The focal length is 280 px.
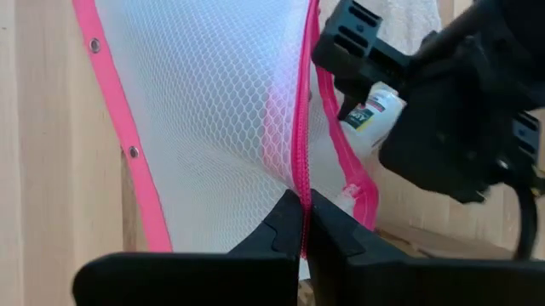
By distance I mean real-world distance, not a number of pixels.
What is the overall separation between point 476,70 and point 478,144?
42 mm

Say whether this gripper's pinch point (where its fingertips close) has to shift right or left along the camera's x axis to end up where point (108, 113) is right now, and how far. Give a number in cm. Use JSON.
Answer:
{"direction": "left", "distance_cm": 17.8}

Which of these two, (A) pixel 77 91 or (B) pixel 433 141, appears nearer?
(B) pixel 433 141

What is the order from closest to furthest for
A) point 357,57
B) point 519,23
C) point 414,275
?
1. point 414,275
2. point 519,23
3. point 357,57

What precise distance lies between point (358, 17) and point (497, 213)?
353 mm

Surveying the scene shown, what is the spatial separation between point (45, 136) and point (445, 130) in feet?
1.117

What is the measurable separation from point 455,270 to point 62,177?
329mm

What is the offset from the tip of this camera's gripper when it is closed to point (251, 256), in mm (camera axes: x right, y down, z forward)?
(-13, -6, -74)

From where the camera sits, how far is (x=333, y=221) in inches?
2.98

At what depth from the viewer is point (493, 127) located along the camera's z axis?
0.512ft

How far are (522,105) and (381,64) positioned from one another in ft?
0.280

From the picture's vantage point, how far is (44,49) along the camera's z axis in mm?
263

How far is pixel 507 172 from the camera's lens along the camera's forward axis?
6.14 inches

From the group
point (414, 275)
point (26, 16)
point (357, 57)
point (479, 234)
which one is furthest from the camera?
point (479, 234)

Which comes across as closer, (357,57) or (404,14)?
(357,57)

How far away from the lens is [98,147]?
274 mm

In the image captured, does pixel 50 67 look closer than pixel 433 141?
No

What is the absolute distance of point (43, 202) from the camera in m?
0.265

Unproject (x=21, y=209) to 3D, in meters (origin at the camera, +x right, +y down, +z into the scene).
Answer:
(-0.243, 0.052, 0.262)

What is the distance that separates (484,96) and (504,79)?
0.045 feet

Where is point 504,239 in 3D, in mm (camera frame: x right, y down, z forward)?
(317, 116, 377)

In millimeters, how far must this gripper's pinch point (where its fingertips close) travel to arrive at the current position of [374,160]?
251

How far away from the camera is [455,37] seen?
16.3 cm

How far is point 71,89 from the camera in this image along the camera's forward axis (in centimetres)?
26.8

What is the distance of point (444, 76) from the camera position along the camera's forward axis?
0.541ft

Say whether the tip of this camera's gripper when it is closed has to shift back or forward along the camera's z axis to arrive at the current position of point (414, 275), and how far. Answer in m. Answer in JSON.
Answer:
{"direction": "back", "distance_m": 0.075}

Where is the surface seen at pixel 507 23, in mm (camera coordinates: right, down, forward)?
(117, -66, 137)
